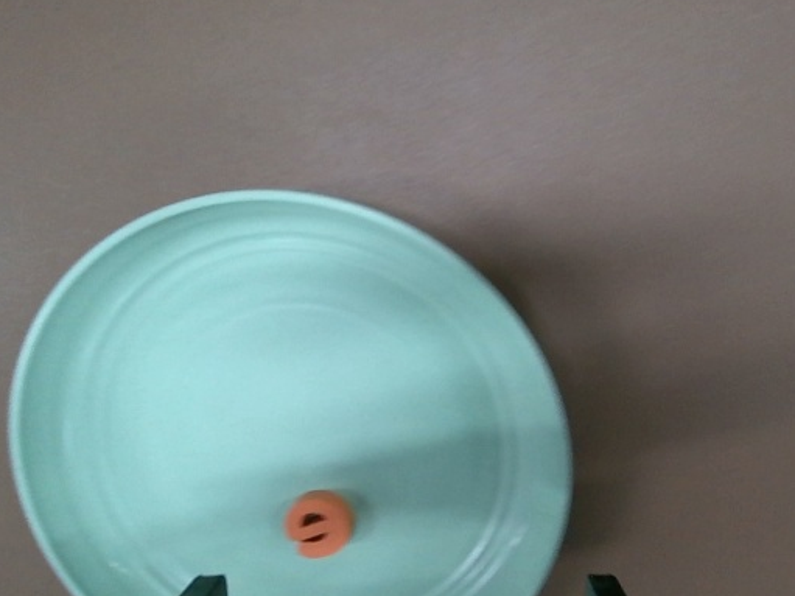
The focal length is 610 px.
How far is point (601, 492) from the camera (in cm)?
23.3
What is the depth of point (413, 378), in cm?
21.7
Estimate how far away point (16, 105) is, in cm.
20.5
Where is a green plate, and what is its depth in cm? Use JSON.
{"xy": [287, 369], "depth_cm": 21.8}
